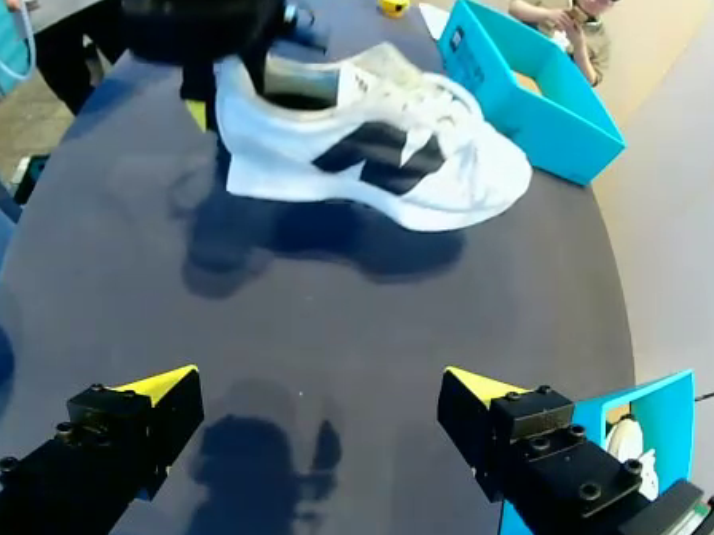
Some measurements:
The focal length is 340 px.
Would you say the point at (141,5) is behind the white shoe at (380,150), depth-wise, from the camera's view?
No
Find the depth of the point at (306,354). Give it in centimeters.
Looking through the camera, the point at (306,354) is about 31.8 centimeters away.
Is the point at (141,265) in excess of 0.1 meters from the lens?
Yes
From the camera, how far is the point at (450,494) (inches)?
Relative to the camera, the point at (450,494) sits at a depth of 11.6 inches.
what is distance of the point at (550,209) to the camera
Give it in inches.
The distance between the lens and the point at (550,209) is 19.9 inches.
